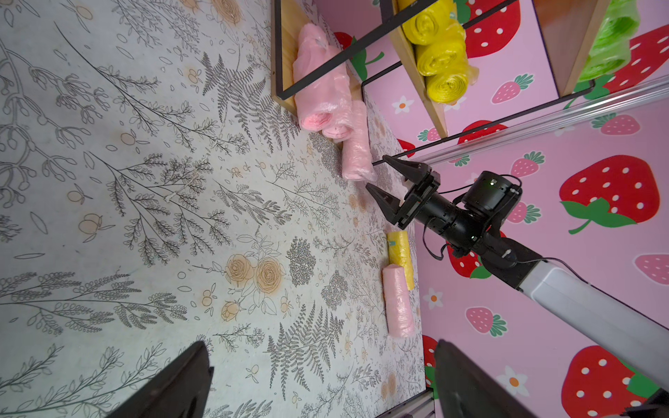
Q1. After turning the picture upside down, would the pink trash-bag roll @ (395, 291) end up nearer the top edge than the pale pink roll @ (338, 129)?
A1. yes

Q2. Answer true or false: in the wrist camera view, the gripper is to the right of the pink trash-bag roll @ (395, 291).
A2. false

